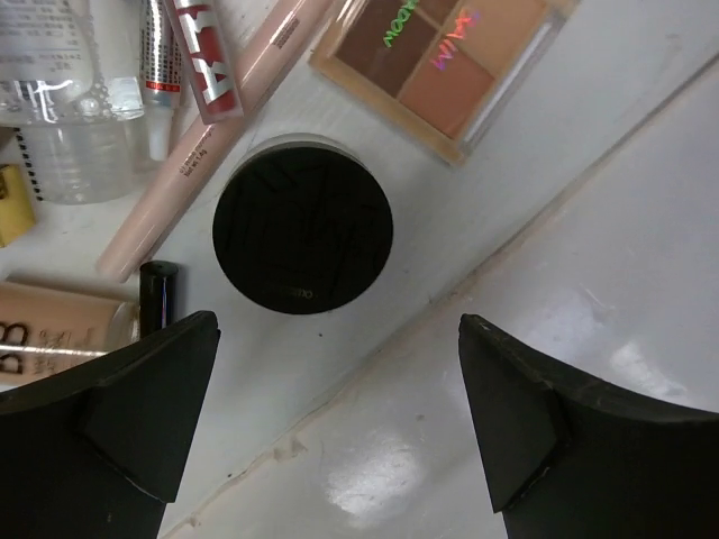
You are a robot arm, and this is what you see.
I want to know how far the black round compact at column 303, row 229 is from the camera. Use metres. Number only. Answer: 0.152
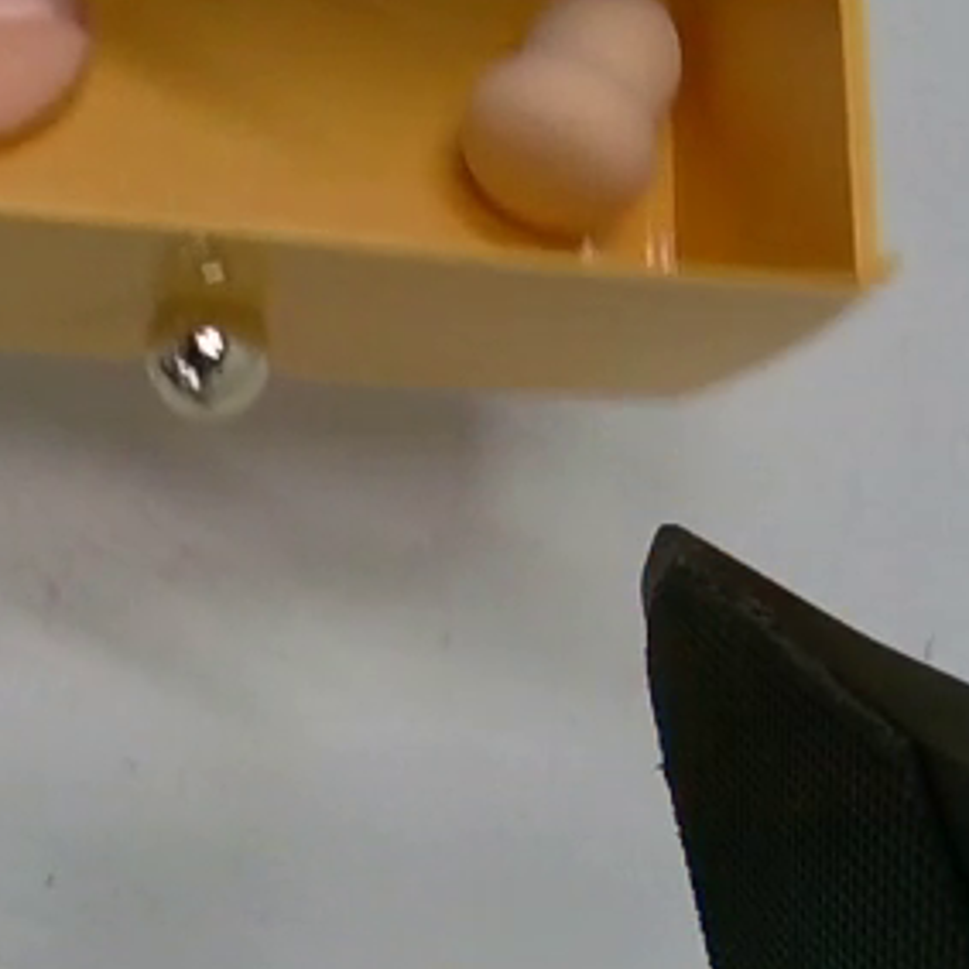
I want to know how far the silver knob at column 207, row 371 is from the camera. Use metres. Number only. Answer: 0.235
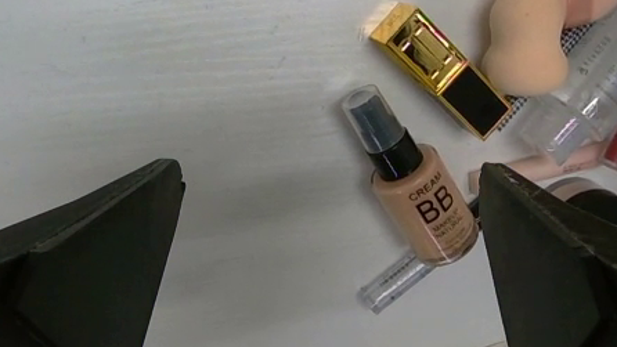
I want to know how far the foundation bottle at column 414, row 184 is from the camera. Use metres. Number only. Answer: 0.252
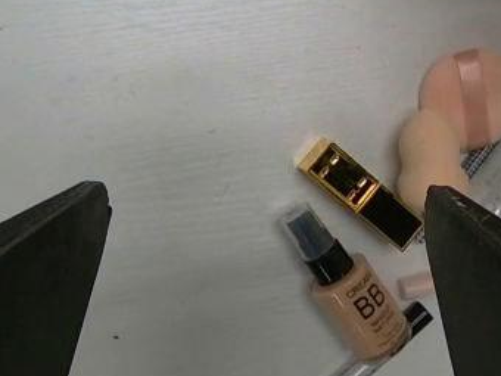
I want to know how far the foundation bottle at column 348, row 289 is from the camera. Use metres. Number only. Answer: 0.309
